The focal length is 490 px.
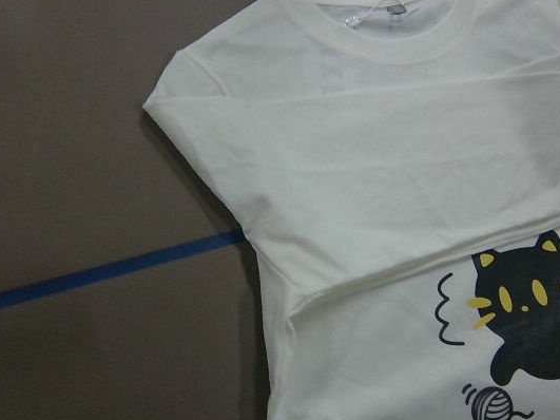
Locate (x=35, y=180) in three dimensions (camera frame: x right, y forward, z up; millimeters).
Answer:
(-167, 329, 20)

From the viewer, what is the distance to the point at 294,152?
1.232ft

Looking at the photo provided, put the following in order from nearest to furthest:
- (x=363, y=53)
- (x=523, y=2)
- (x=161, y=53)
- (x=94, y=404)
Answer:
1. (x=94, y=404)
2. (x=161, y=53)
3. (x=363, y=53)
4. (x=523, y=2)

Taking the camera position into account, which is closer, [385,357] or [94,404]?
[94,404]

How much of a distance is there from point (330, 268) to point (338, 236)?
0.03 metres

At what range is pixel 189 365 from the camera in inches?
12.46

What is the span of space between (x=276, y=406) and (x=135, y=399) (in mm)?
89

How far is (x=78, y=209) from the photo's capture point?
33.0 cm

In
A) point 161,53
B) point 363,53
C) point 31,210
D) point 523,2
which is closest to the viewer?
point 31,210

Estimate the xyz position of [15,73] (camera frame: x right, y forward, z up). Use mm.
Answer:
(-193, 347, 100)

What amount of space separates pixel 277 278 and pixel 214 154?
101 millimetres

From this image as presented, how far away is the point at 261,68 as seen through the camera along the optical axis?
1.290 ft

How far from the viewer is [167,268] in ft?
1.09

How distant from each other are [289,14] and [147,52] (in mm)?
126

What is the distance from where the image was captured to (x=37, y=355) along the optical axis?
0.980ft

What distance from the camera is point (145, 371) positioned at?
310 mm

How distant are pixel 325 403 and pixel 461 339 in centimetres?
11.0

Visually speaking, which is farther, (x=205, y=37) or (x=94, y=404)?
(x=205, y=37)

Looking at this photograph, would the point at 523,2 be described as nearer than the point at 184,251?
No

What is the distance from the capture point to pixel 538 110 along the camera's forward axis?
0.44 meters

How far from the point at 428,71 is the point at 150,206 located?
265 millimetres

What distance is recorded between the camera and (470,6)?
18.23 inches

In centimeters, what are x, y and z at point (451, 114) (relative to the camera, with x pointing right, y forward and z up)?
(14.5, 41.9, 8.1)
